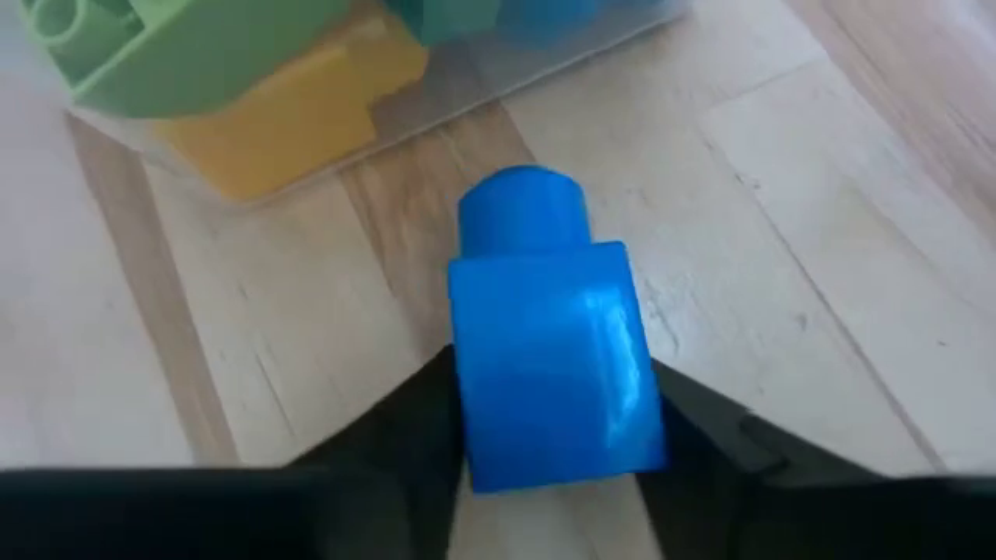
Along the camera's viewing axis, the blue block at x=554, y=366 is eight centimetres out.
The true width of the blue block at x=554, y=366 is three centimetres.
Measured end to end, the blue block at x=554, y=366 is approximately six centimetres.
